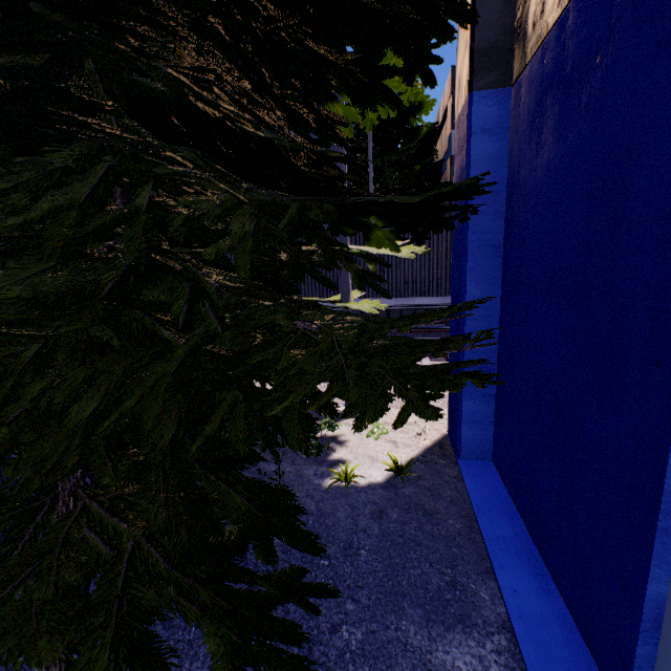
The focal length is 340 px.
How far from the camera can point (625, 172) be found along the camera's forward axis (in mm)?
2119

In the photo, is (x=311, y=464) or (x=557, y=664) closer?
(x=557, y=664)

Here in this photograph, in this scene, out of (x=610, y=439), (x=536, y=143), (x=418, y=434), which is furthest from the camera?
(x=418, y=434)

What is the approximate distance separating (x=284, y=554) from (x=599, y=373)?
3.44 metres

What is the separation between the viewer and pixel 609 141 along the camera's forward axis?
7.44ft

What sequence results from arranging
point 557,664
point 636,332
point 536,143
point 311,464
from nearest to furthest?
point 636,332 < point 557,664 < point 536,143 < point 311,464

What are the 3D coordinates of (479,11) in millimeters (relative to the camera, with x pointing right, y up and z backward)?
(1712, 3854, -3984)

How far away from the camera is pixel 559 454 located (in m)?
3.00

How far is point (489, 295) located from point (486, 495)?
2.64 meters

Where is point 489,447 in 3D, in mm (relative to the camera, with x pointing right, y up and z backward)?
(2307, -1677, -5039)

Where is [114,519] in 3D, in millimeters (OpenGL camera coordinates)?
(-1002, -836, -1523)

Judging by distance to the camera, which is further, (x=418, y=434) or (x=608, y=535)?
(x=418, y=434)

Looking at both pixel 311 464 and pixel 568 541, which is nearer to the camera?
pixel 568 541

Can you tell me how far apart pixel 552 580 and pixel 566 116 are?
416 cm

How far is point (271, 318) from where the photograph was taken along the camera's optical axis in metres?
2.54

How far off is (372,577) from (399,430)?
310 cm

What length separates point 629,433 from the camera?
82.8 inches

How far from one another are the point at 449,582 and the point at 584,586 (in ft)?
3.69

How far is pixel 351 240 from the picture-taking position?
1188 centimetres

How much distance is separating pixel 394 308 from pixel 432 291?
1.43 m

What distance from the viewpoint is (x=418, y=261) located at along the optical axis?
1164 centimetres

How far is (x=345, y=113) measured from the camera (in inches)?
197

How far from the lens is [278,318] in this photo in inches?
99.0
